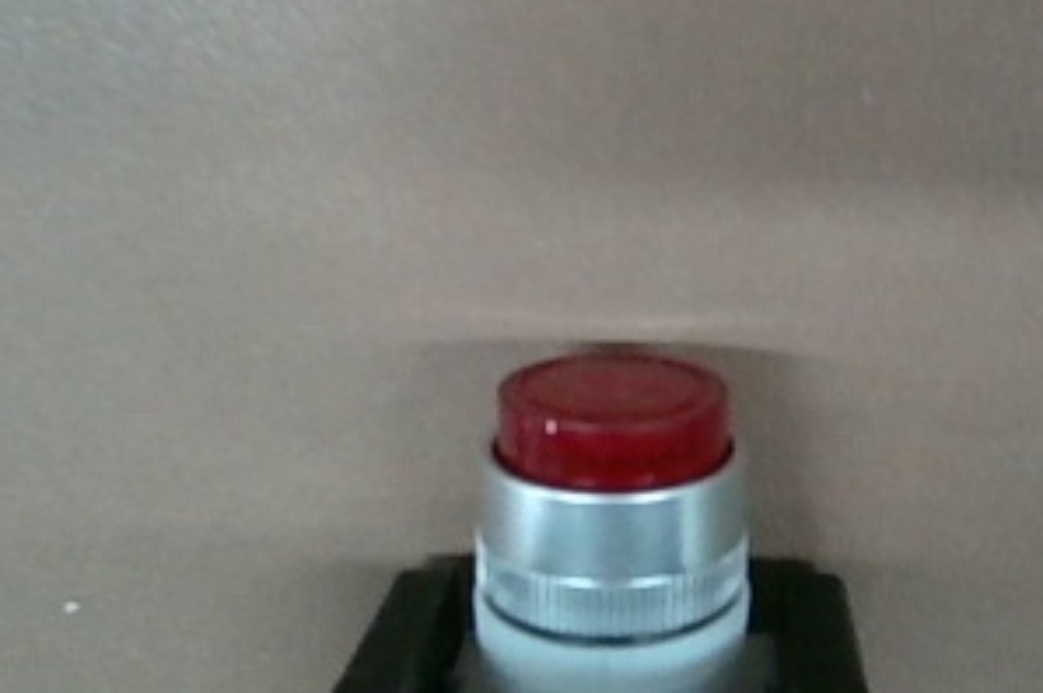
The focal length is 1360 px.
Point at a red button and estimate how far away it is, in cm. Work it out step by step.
Pixel: (593, 418)
Endpoints: (502, 423), (726, 423)
Apparent size = 726 - 502 = 224 px
Real size ≈ 2.2 cm
Depth = focal length · real size / apparent size = 1360 · 2.2 / 224 = 13.4 cm
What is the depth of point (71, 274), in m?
0.154
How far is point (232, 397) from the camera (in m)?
0.156
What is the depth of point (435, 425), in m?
0.157
